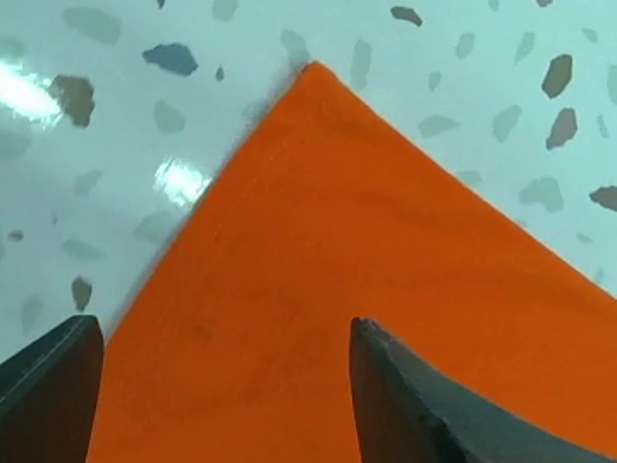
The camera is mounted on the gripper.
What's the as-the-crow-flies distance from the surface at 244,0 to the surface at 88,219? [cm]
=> 10.0 cm
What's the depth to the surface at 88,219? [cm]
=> 23.9 cm
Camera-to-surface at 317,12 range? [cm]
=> 25.9 cm
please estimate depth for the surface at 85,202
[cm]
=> 23.8 cm
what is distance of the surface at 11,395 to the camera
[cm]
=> 9.4 cm
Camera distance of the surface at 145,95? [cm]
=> 24.2 cm
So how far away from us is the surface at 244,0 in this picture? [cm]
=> 25.0 cm
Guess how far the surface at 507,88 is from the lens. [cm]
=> 28.8 cm
